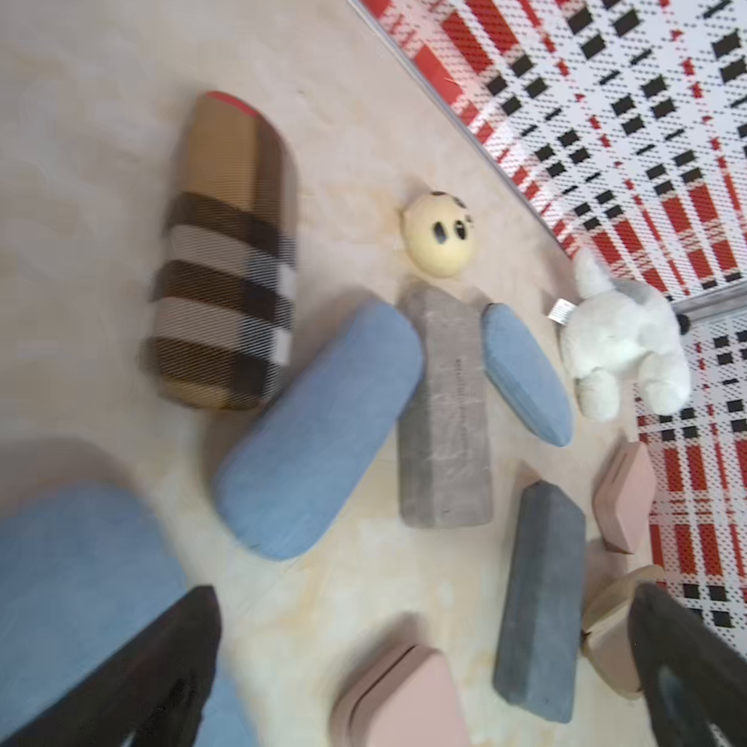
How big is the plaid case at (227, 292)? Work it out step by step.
Physical span: about 15.1 cm
Endpoints: (209, 408), (257, 112)
Span in pixels = sqrt((257 - 209)^2 + (408 - 112)^2) = 300 px
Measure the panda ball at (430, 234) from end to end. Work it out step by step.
Physical span: about 5.7 cm
Endpoints: (403, 234), (473, 234)
Span in pixels = 473 - 403 = 70 px
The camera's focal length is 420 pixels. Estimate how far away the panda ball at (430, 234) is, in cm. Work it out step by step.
Distance = focal length * physical span / span in pixels = 420 * 5.7 / 70 = 34.2 cm
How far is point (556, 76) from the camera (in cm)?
47.4
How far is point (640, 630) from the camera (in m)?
0.091
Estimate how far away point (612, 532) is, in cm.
48.9
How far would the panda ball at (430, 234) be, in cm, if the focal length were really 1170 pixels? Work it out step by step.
Distance = focal length * physical span / span in pixels = 1170 * 5.7 / 70 = 95.3 cm
